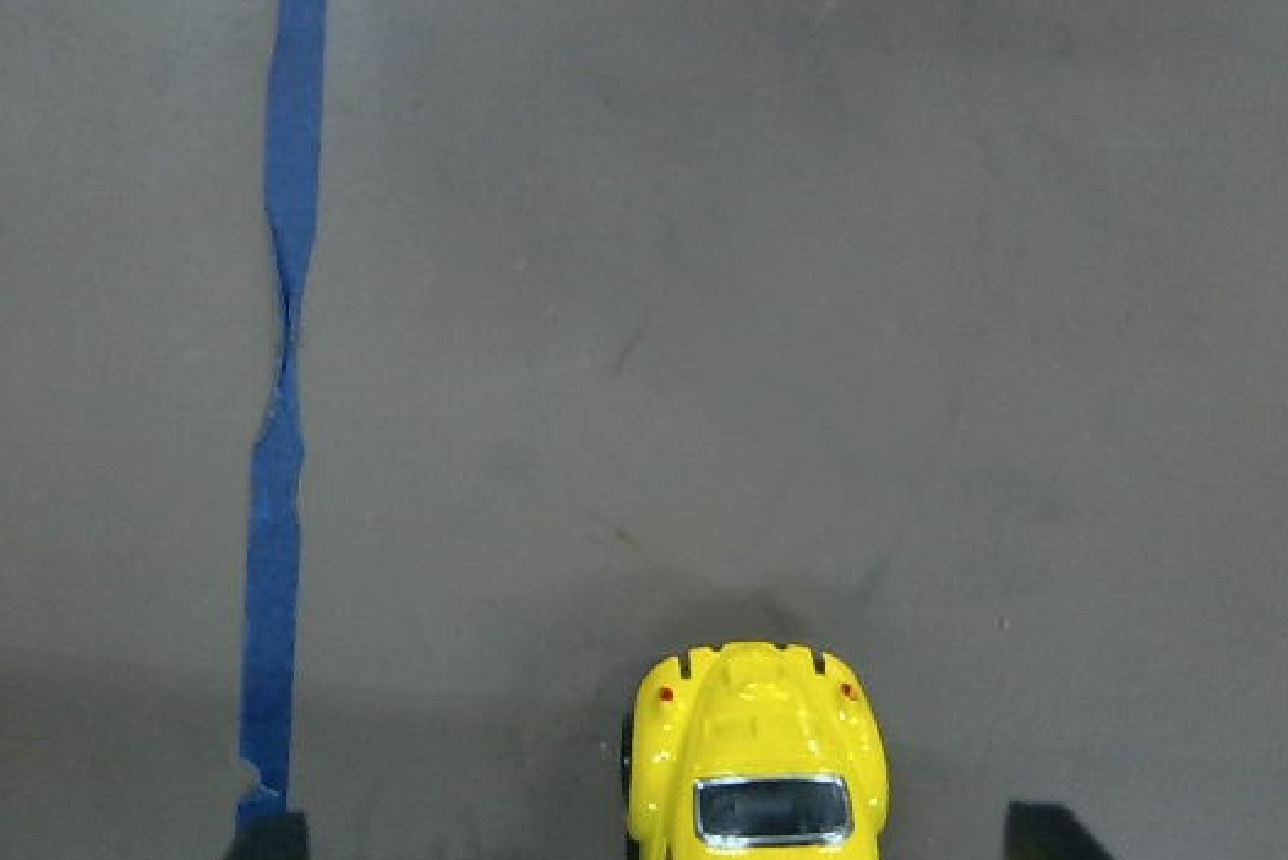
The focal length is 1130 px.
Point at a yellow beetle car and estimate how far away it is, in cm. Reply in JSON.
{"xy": [752, 763], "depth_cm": 19.3}
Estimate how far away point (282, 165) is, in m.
0.210
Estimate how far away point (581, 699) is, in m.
0.222
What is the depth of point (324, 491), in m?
0.217
